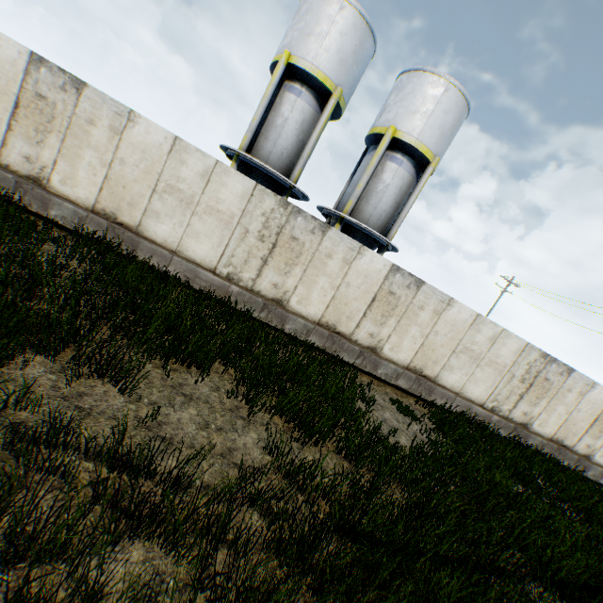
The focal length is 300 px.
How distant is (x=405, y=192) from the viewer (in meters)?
15.6

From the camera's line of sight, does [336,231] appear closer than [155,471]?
No

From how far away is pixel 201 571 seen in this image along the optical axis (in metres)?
2.52

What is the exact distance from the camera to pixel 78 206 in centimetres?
833

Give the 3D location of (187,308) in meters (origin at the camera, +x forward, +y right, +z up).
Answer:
(6.82, -2.57, -0.16)

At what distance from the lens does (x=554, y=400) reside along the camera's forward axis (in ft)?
38.9

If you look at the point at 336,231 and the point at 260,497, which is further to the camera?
the point at 336,231

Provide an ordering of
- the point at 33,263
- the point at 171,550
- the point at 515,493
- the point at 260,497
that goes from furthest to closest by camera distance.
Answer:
1. the point at 515,493
2. the point at 33,263
3. the point at 260,497
4. the point at 171,550

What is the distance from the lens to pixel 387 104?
1512cm

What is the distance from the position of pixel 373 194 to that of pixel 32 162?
43.0 ft

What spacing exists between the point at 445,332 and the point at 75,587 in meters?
10.8

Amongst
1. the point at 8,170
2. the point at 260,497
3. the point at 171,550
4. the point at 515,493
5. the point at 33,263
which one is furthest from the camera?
the point at 8,170

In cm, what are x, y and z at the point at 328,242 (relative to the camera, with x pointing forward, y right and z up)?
(934, 83, 182)

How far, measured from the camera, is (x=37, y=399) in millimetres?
3119

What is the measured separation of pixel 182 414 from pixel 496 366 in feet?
36.9

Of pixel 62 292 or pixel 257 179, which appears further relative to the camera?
pixel 257 179

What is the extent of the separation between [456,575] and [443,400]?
8.13m

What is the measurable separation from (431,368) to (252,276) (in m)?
7.14

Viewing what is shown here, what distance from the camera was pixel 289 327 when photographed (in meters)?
9.85

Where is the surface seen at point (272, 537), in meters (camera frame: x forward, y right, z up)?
(3.05, -0.29, -2.39)

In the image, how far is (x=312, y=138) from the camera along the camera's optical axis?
14.1 metres

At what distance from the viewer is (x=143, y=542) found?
2.65 meters

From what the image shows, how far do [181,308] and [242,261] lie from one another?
10.3ft
